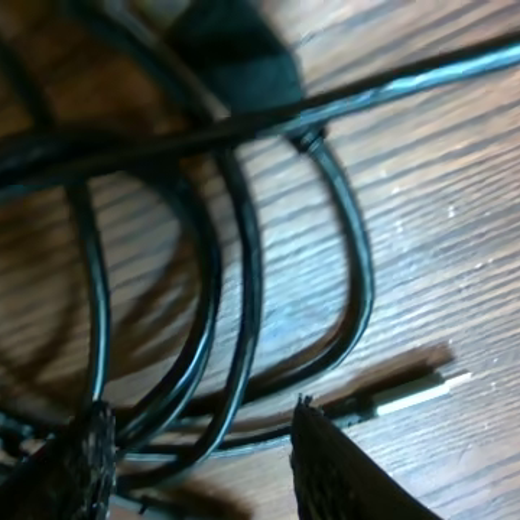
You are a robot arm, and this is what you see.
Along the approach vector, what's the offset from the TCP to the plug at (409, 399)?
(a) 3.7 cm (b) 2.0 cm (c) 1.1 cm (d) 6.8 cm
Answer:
(a)
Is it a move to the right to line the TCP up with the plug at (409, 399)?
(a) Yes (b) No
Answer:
(a)
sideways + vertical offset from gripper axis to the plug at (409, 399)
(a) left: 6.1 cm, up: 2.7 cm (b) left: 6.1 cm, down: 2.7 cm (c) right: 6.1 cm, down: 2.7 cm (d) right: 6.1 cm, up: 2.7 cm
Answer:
(c)
